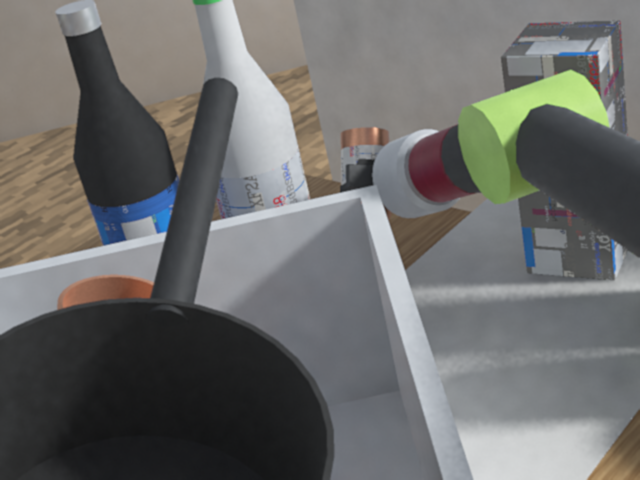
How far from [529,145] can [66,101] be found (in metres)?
2.786

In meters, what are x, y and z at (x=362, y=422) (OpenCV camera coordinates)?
(0.031, 0.134, 0.772)

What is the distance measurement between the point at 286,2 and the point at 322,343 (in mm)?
2589

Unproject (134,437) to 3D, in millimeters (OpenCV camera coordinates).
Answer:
(-97, 103, 552)

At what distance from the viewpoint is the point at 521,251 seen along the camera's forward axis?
938 millimetres

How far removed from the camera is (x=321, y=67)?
1.324m

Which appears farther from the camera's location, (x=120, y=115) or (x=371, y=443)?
(x=120, y=115)

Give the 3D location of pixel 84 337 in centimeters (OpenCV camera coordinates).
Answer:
(-11.3, 4.7, 50.4)

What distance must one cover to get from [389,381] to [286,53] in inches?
102.73

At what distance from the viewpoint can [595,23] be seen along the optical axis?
830 mm

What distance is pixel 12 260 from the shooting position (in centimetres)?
254.7

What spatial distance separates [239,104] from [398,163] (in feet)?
0.427

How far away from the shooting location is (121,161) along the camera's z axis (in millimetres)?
811

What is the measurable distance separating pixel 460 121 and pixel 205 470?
30.5cm

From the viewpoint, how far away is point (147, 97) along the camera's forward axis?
3.291 m

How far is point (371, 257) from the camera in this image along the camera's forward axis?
2.425ft

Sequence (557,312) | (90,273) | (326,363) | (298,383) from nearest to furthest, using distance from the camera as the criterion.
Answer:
(298,383) → (90,273) → (326,363) → (557,312)

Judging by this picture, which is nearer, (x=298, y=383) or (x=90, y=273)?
(x=298, y=383)

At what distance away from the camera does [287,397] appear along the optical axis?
491mm

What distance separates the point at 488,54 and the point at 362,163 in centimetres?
35.9

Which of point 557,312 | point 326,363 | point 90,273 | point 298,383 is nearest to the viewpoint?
point 298,383

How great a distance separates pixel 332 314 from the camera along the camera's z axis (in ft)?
2.488
